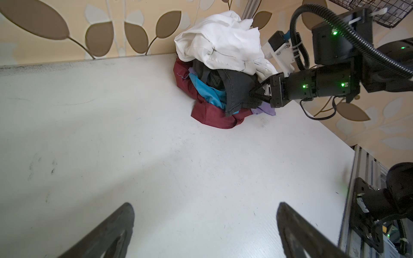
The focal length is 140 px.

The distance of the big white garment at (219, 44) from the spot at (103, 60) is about 332 millimetres.
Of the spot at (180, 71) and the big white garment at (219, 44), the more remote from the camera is the spot at (180, 71).
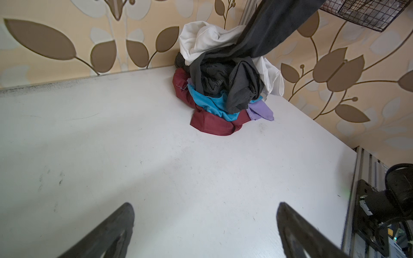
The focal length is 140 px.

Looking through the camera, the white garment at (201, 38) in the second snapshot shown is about 380 millimetres away.
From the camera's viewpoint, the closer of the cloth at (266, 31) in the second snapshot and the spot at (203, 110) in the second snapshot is the cloth at (266, 31) in the second snapshot.
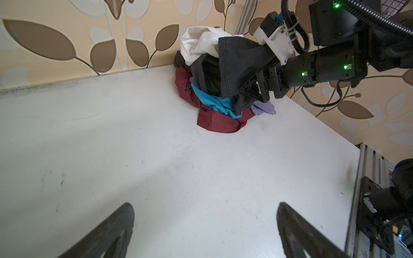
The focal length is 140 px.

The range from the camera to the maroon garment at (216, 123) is 408 millimetres.
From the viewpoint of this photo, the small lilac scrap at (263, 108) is 528 millimetres away.
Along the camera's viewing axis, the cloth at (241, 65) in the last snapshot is 322 millimetres out.
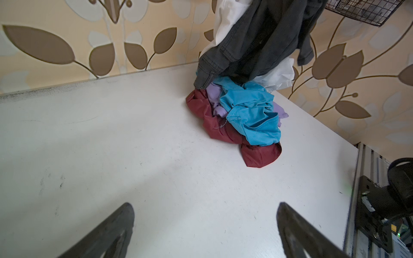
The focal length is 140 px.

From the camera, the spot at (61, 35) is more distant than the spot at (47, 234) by 144 millimetres.
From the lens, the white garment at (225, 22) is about 315 millimetres away.
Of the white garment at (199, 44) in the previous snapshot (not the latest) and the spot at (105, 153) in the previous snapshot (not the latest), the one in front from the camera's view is the spot at (105, 153) in the previous snapshot (not the latest).
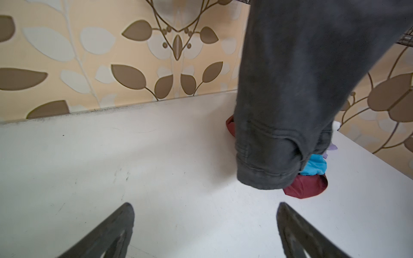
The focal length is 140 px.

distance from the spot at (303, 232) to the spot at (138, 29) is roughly 528 millimetres
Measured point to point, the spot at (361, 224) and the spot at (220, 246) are 338 millimetres apart.
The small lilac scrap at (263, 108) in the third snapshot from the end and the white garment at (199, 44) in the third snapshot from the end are 307 millimetres apart.
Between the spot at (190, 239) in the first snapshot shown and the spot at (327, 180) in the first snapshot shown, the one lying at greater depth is the spot at (327, 180) in the first snapshot shown.
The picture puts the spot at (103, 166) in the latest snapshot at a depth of 331 millimetres.
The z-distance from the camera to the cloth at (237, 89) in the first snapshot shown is 383 millimetres.
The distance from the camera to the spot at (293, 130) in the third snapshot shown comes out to 513 millimetres.
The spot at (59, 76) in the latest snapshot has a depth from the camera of 390 millimetres.
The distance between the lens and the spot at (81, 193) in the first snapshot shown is 223 millimetres.
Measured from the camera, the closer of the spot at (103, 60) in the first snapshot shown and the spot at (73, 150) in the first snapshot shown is the spot at (73, 150) in the first snapshot shown.
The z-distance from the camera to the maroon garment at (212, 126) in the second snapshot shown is 411 millimetres.
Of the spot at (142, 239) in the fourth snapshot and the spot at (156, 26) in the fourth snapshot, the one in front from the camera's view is the spot at (142, 239) in the fourth snapshot.
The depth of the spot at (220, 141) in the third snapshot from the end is 394 millimetres.
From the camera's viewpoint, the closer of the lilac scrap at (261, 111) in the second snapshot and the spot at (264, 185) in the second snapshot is the spot at (264, 185) in the second snapshot.
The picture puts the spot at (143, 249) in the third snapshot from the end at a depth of 218 millimetres.
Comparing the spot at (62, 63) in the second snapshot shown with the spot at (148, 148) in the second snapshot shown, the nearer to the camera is the spot at (148, 148) in the second snapshot shown.
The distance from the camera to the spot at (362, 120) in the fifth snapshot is 583 millimetres.
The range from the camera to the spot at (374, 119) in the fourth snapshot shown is 545 millimetres.
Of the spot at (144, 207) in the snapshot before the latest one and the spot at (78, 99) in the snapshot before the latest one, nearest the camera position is the spot at (144, 207) in the snapshot before the latest one.
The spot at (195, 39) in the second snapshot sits 402 millimetres from the camera.
